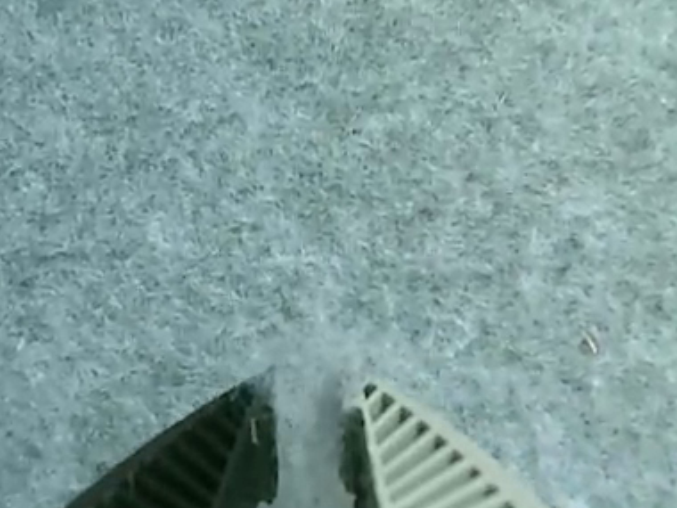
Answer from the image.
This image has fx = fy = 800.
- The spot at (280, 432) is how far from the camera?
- 15.1 cm
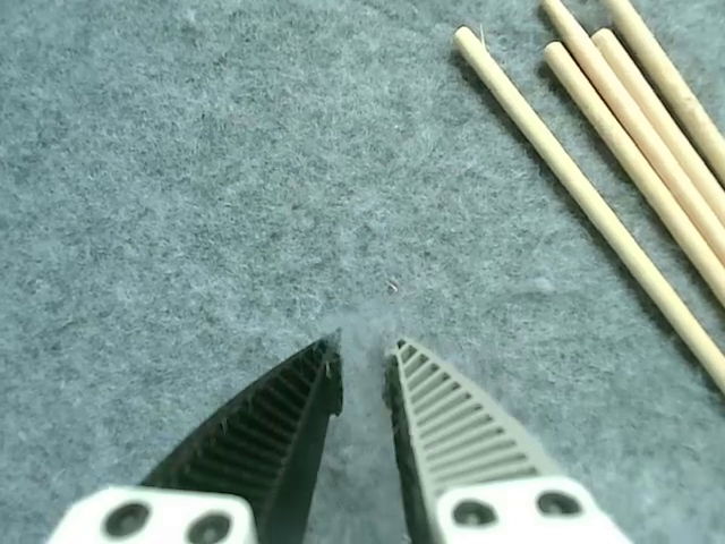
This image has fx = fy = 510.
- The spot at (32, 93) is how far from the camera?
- 16.3 cm
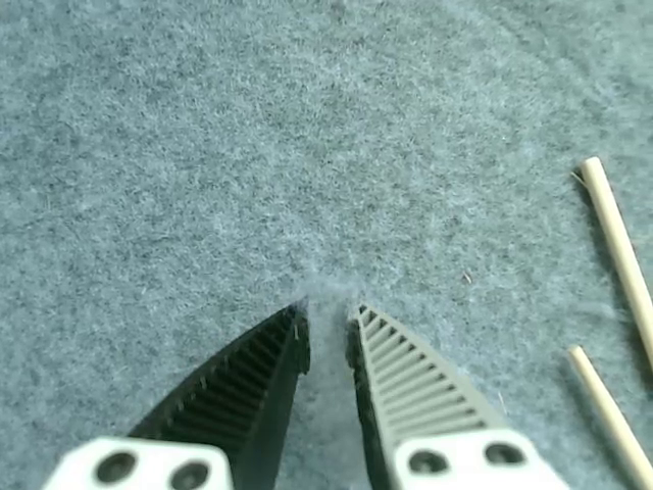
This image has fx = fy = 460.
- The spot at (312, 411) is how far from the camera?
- 15.1 cm
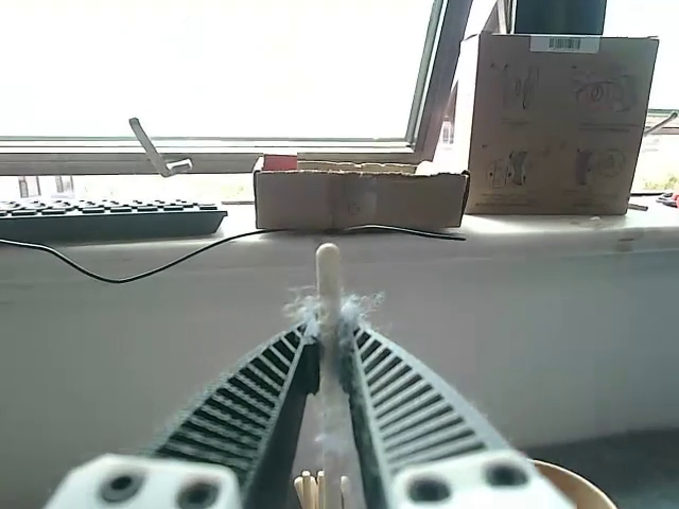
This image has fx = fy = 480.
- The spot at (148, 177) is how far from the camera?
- 73.0 cm
